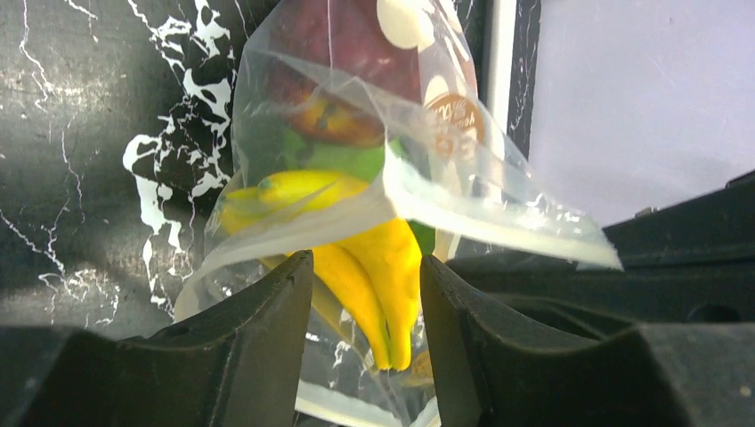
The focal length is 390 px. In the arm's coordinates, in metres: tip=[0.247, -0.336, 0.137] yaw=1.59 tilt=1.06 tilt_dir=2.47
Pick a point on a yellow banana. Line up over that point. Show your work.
Yellow banana: pixel (377, 267)
Where the gripper would land: (213, 228)
Gap right in the image: about 0.061 m
Gap up in the image: about -0.022 m
Image right, in the arm's axes = (cos(yaw), sin(yaw)) = (cos(1.59), sin(1.59)) = (-0.019, 1.000)
Image up, in the arm's axes = (-sin(yaw), cos(yaw)) = (-1.000, -0.019)
Move = gap right * image right + gap up * image up = 0.061 * (-0.019, 1.000) + (-0.022) * (-1.000, -0.019) = (0.021, 0.061) m
Target = tip + move = (0.247, -0.336) + (0.021, 0.061) = (0.268, -0.275) m
Distance to move = sqrt(0.021^2 + 0.061^2) = 0.065 m
Already lined up (within 0.02 m)? 0.065 >= 0.02, so no
